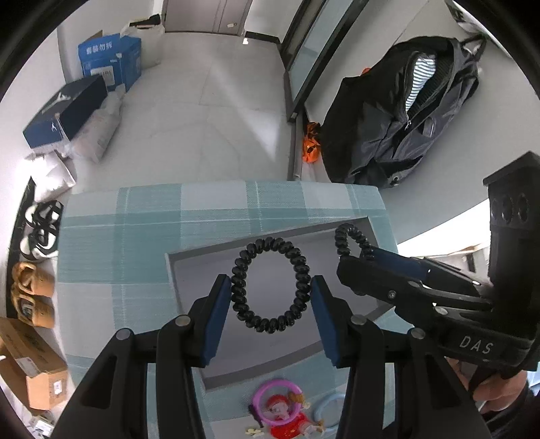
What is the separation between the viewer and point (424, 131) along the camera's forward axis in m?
0.275

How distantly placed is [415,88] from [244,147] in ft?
2.287

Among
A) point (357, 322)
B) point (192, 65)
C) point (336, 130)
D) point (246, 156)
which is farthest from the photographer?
point (192, 65)

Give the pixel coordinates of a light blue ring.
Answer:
[324,409]

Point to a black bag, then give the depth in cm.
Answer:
(398, 118), 27.3 cm

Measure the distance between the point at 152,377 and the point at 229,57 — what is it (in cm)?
172.6

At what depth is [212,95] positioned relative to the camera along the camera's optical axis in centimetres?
88.9

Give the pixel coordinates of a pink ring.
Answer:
(270, 398)

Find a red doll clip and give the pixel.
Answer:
[287, 422]

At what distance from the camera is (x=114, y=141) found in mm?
627

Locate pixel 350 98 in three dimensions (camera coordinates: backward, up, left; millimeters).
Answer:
(-383, 302, -186)

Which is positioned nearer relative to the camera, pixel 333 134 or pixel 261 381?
pixel 261 381

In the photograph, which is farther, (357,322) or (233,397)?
(233,397)

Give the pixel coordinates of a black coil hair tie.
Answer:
[300, 267]

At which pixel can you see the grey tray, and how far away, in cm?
(189, 280), 17.4 cm

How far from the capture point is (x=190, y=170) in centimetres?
69.9

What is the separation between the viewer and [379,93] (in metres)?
0.264

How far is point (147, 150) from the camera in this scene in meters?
0.668

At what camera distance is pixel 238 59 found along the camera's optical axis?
1129 mm

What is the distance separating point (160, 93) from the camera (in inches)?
31.27

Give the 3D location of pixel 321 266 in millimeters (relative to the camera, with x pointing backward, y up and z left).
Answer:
(-220, -39, -57)

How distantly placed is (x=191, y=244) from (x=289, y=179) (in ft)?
2.102

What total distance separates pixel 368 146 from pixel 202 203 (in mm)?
343
